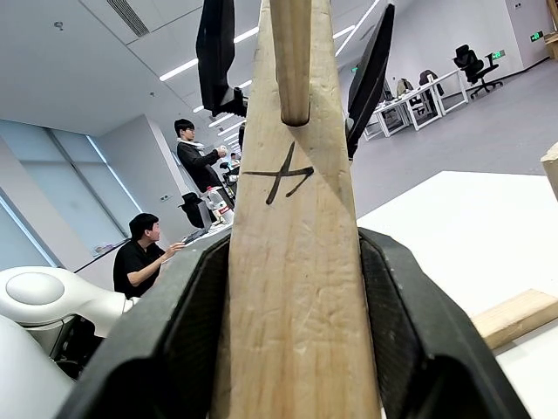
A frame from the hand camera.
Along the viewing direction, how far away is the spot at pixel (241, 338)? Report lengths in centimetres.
7.1 cm
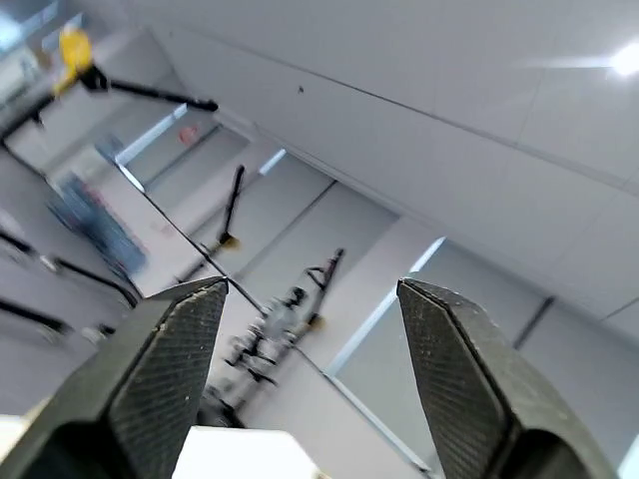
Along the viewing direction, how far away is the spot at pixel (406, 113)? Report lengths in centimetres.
214.1 cm
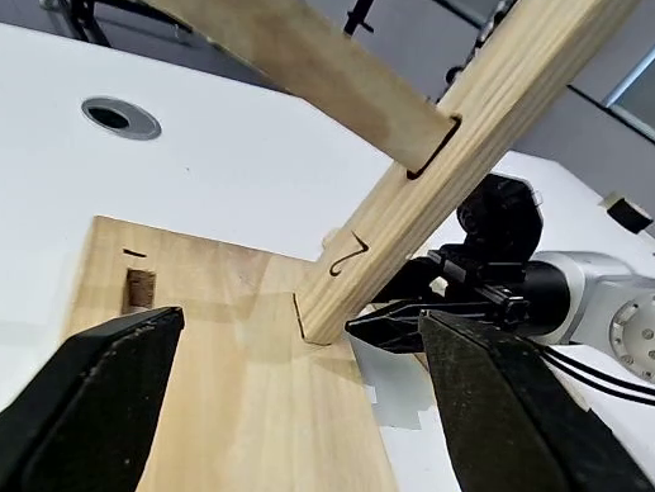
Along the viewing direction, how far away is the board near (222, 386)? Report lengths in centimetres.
16.1 cm
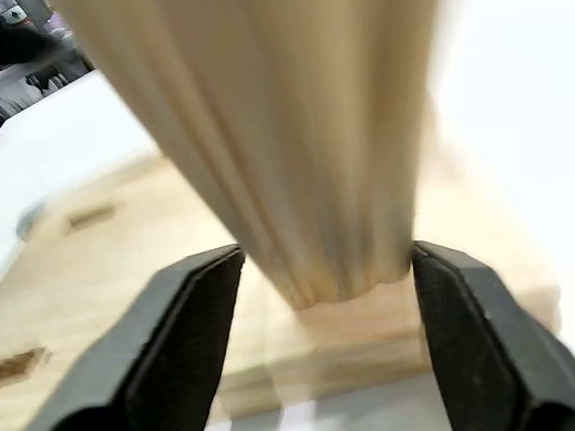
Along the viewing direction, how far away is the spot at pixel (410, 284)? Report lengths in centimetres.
9.9 cm
